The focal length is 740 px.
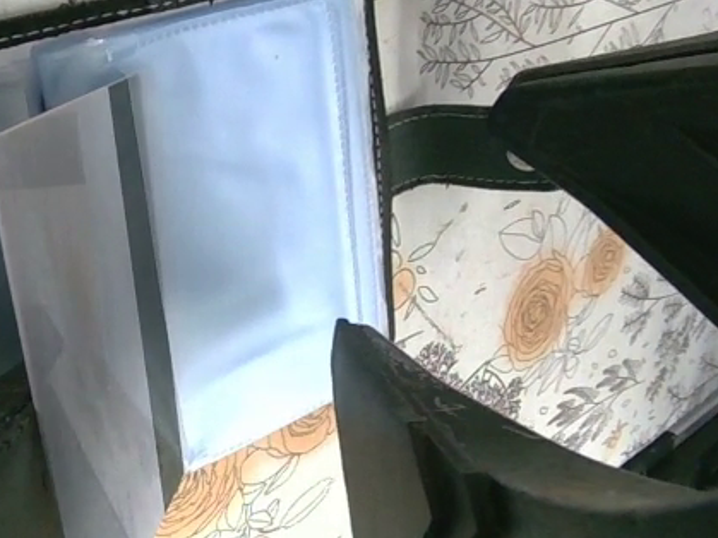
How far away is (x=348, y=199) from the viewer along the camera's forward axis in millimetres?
173

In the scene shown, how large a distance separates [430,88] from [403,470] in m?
0.127

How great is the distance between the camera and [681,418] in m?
0.405

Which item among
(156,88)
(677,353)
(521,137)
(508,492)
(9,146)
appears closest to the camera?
(508,492)

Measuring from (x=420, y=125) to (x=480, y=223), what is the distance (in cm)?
4.9

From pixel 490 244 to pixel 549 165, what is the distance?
66mm

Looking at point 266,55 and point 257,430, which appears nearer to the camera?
point 266,55

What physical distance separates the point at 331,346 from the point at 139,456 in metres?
0.057

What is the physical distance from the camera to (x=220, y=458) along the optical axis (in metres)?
0.166

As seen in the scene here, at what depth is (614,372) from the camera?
33.2 cm

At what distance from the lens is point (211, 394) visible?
15.9 cm

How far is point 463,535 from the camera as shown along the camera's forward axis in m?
0.074

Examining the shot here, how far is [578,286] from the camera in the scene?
28.8 centimetres

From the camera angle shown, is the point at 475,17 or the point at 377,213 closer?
the point at 377,213

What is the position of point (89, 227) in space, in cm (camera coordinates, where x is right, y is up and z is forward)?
(-4.4, 0.7, 11.5)

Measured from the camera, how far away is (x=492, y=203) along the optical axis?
235mm

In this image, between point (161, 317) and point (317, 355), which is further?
point (317, 355)

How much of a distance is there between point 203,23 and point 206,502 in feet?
0.385

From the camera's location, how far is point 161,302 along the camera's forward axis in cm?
14.2

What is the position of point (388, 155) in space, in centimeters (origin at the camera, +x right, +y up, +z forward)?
(0.7, 2.8, 18.6)

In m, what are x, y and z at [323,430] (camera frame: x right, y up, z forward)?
(-0.011, -0.045, 0.209)

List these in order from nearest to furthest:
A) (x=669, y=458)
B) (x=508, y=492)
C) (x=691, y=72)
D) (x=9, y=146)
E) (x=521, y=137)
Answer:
(x=508, y=492)
(x=9, y=146)
(x=691, y=72)
(x=521, y=137)
(x=669, y=458)

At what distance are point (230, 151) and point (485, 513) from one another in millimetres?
100
